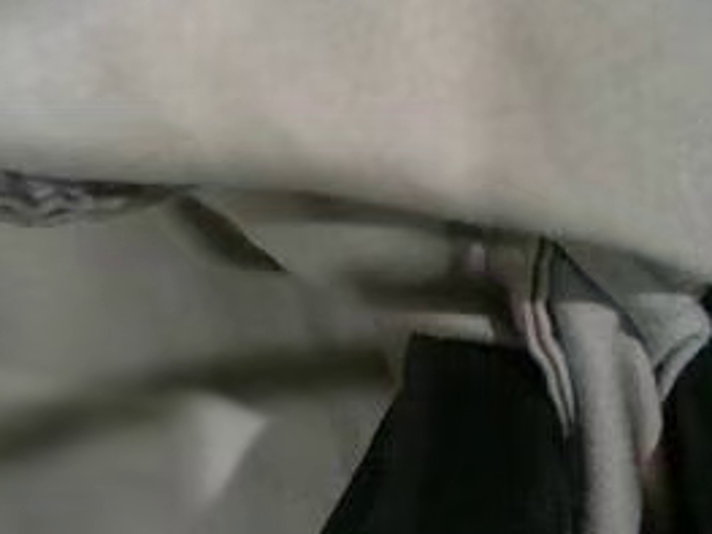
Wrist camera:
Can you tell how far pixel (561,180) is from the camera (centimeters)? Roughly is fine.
Approximately 7 cm
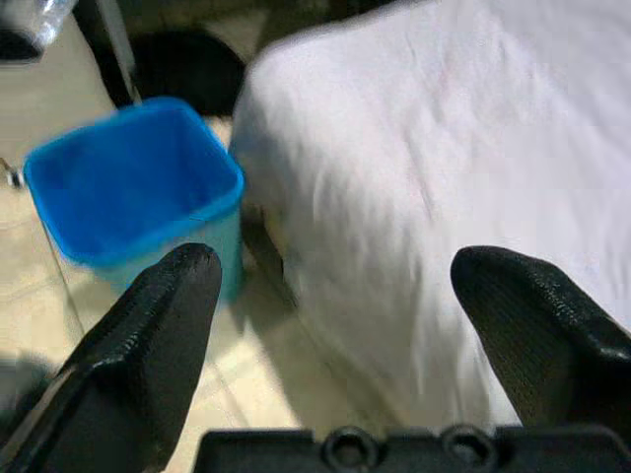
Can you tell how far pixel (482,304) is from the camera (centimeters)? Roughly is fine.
Approximately 9 cm
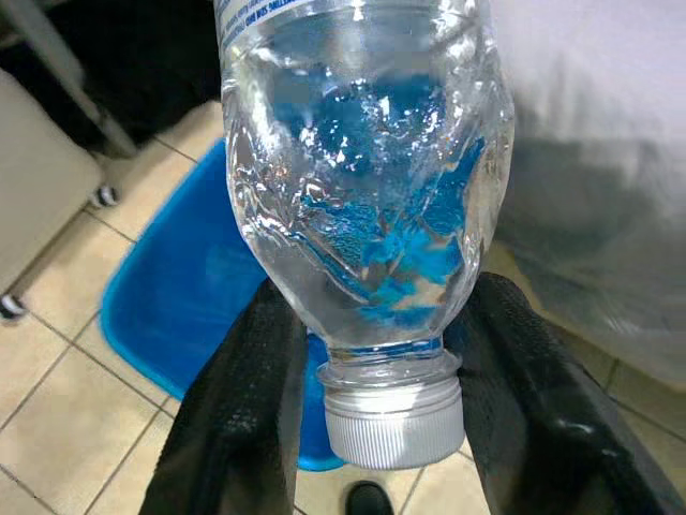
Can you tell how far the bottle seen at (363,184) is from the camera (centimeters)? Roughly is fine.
Approximately 7 cm
